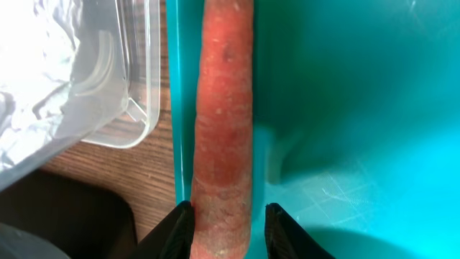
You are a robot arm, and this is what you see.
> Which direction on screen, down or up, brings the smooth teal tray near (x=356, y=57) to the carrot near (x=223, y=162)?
Down
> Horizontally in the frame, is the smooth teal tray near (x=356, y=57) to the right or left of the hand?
Right
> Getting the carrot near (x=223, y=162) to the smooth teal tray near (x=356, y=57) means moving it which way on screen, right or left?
Right
